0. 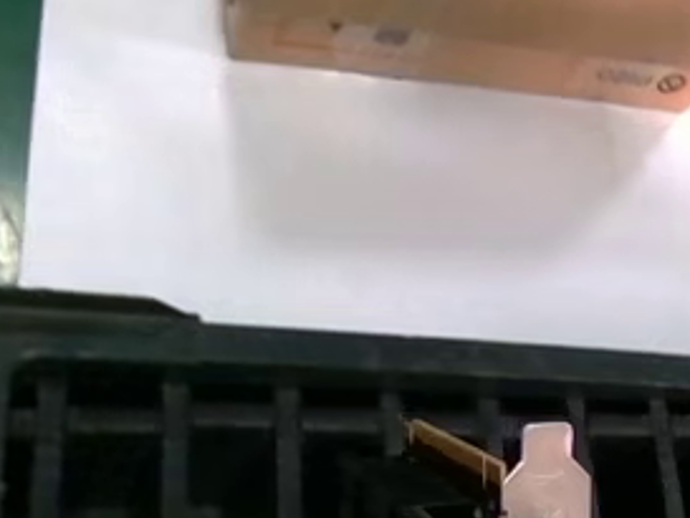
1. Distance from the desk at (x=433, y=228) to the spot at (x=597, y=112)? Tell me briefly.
Around 156 mm.
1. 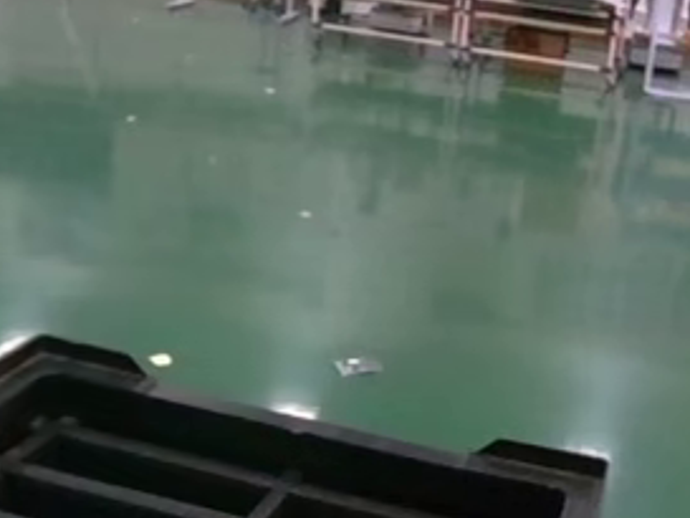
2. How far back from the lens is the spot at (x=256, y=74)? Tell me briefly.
5904 mm, roughly.
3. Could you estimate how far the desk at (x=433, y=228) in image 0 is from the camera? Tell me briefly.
The depth is 557 mm.
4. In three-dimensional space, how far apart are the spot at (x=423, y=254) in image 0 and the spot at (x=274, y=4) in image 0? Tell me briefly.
Estimated: 152 mm.
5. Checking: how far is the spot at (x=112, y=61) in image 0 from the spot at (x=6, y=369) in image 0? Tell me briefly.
Around 268 mm, point to point.
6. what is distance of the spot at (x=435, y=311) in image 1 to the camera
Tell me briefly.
The camera is 2907 mm from the spot at (x=435, y=311) in image 1.
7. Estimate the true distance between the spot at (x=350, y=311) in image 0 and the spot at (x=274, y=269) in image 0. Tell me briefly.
It comes to 44 mm.
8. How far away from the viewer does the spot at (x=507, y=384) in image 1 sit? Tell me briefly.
Maybe 2486 mm.
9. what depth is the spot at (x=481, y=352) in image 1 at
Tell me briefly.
2658 mm from the camera.
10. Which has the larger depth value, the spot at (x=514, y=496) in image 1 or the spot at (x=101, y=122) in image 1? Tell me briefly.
The spot at (x=101, y=122) in image 1 is deeper.
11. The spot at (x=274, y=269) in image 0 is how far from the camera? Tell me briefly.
519 mm, roughly.
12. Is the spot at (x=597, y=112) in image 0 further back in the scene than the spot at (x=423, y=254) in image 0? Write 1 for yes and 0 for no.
1
